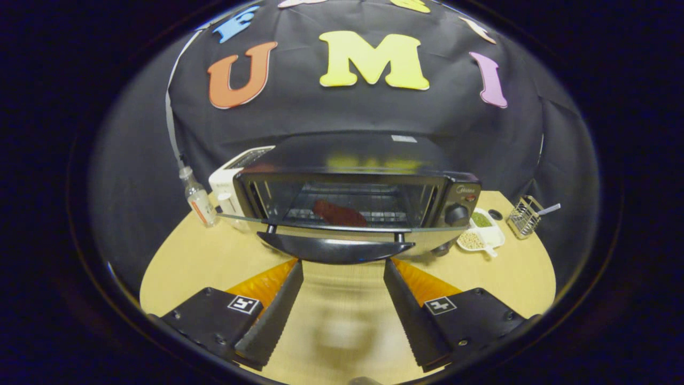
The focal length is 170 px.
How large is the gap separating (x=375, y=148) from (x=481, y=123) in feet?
1.78

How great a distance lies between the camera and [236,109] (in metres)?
0.45

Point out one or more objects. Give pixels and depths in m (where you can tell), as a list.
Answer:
- wooden table (203, 256)
- bottle (197, 199)
- oven (355, 200): 0.401 m
- dish (494, 239)
- wire basket (523, 216)

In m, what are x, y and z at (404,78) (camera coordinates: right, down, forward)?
(0.188, -0.433, 0.404)

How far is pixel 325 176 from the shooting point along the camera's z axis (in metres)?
0.20

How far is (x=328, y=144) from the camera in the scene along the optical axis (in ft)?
0.99

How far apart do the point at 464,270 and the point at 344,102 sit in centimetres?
59.7

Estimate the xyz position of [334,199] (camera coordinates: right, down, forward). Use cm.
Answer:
(-2.9, 1.1, 40.6)

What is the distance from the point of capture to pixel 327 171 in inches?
7.84

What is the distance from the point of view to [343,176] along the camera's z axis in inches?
7.79

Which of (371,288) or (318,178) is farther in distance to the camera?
(371,288)

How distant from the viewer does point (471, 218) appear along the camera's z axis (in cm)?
35.3

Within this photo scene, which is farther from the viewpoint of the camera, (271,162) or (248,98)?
(248,98)

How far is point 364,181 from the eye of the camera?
0.20m

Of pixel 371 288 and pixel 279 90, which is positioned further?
pixel 279 90

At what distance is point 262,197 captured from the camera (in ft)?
0.83

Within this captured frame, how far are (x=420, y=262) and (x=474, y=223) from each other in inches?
7.66

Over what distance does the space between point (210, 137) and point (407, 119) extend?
0.75m
